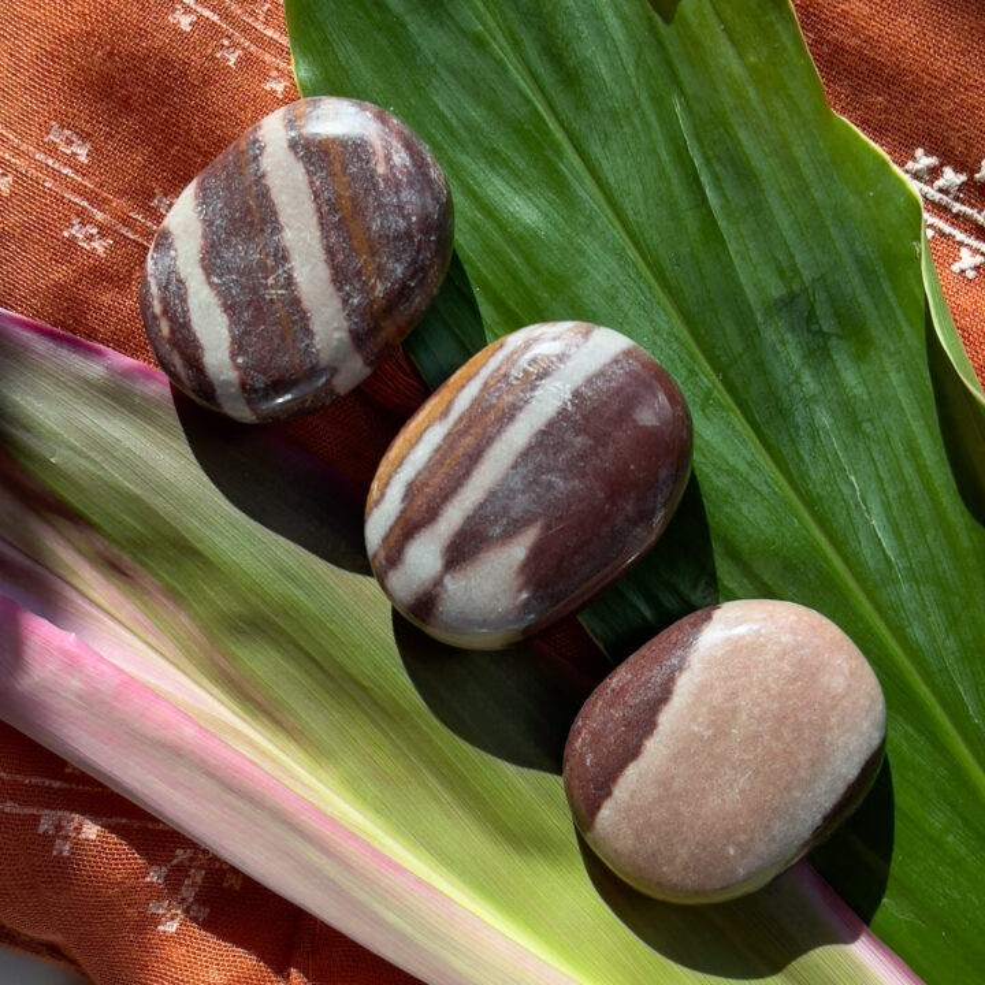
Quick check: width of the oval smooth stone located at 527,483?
4.3 cm.
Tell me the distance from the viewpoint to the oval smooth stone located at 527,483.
33.1 cm.
